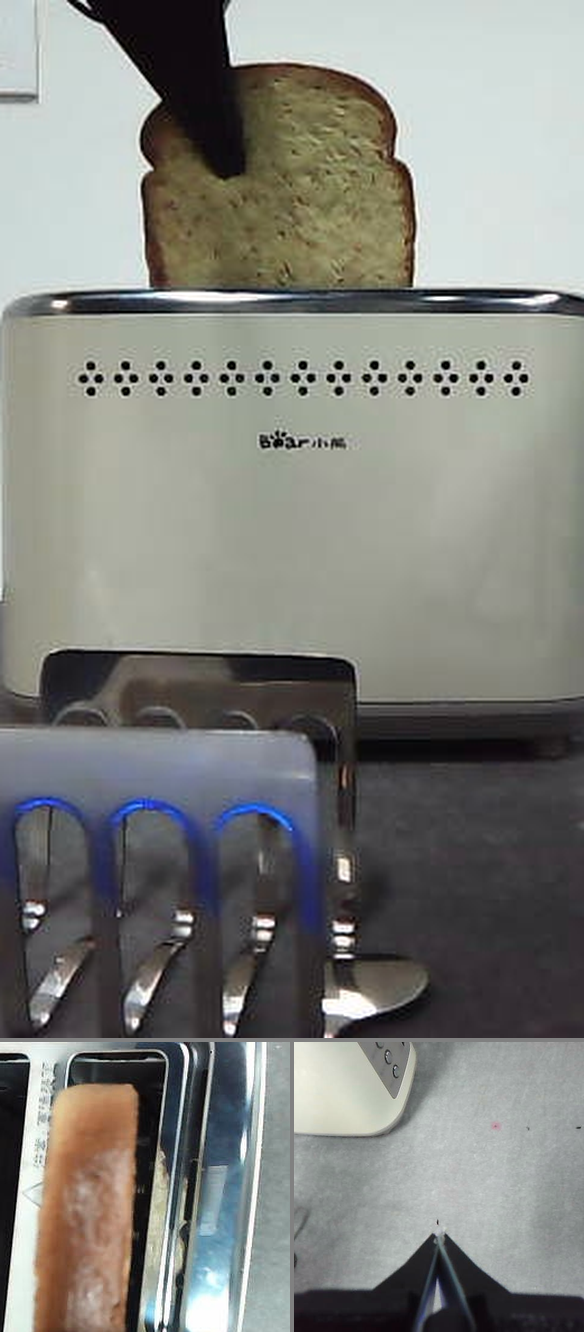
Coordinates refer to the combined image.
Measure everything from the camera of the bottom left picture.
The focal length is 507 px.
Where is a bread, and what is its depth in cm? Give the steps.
Pixel: (84, 1257)
Opposite edges: (35, 1298), (125, 1304)
Apparent span = sqrt((125 - 35)^2 + (1304 - 1298)^2) = 90 px
True span: about 1.6 cm
Distance from the camera = focal length * true span / apparent span = 507 * 1.6 / 90 = 9.0 cm
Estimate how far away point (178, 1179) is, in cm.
17.9
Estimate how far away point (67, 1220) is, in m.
0.088
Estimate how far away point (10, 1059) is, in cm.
20.5
